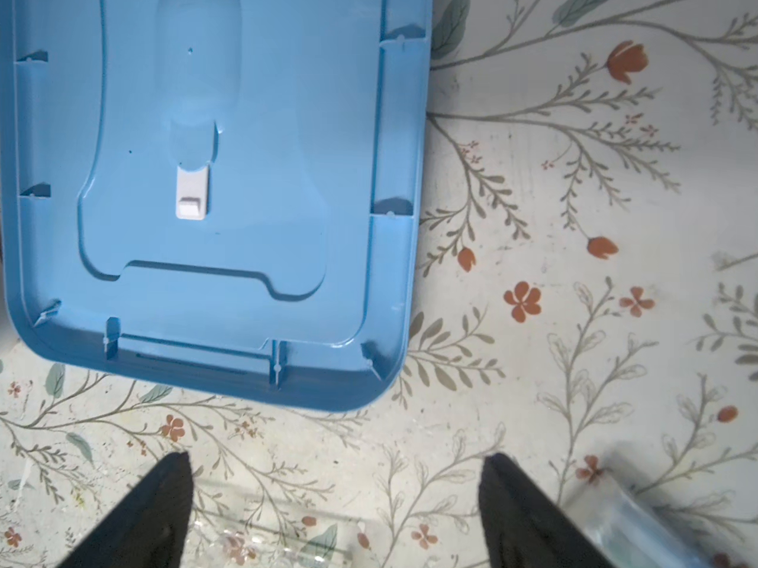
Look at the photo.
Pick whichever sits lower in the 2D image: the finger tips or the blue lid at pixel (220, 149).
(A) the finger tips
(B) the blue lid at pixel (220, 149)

(A)

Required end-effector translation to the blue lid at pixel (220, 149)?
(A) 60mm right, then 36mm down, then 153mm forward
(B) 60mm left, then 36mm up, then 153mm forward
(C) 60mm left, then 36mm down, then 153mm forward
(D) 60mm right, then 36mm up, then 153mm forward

(B)

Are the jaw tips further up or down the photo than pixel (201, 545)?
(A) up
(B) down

(A)

